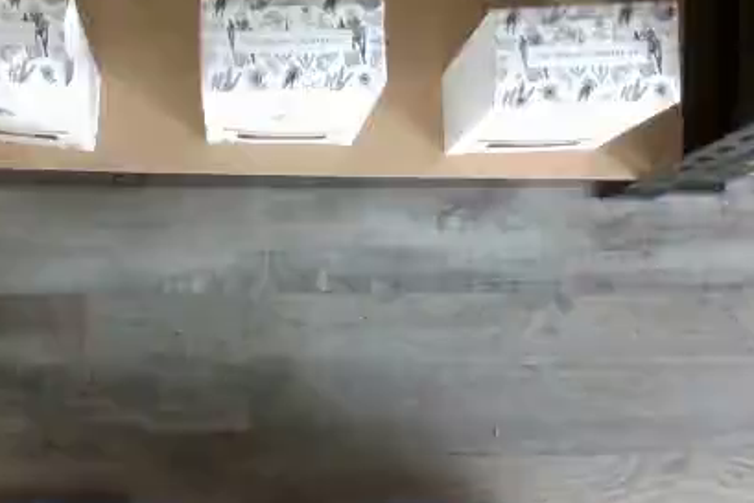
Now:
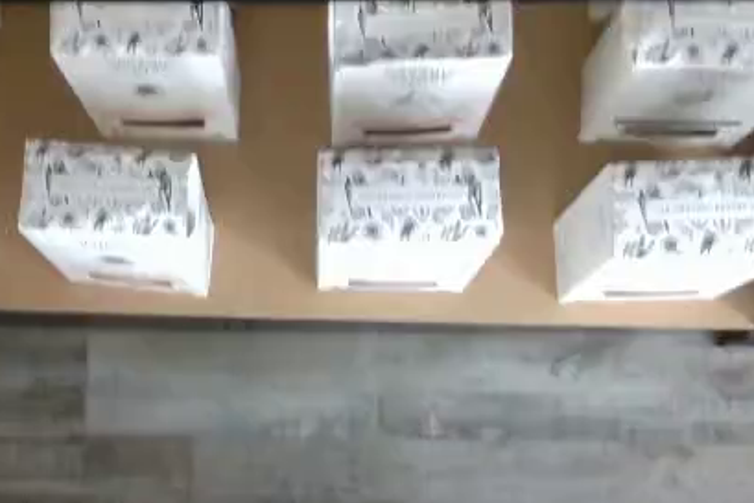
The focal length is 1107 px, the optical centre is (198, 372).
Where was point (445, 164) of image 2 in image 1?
[329, 8]
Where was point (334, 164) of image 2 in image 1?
[217, 8]
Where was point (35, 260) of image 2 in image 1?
out of view
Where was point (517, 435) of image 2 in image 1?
[403, 289]
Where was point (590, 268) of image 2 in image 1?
[473, 118]
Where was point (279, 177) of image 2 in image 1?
[166, 24]
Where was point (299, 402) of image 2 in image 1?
[191, 259]
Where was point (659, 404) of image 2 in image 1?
[539, 256]
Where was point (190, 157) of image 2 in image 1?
out of view
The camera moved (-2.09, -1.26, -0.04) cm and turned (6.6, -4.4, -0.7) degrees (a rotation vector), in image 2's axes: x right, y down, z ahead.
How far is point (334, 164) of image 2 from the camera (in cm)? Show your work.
Match in image 1: (217, 8)
Lens distortion: small
Corrected for the turn = (217, 8) rotated by (-6.6, 4.4, 0.7) degrees = (304, 144)
Parallax in x = 304 - 334 = -30 px
Pixels from centre = 304 - 198 = 106 px
Depth = (focal length * move right - pixels from centre * move ahead) / parallax = (1107 * (-2.09) - 106 * (-0.04)) / (-30) = (-2313.63 - (-4.24)) / (-30) = -2309.39 / (-30) = 77.0 cm
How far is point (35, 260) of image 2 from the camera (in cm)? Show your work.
Match in image 1: out of view, so can't triangulate
Estimated depth: about 95.9 cm
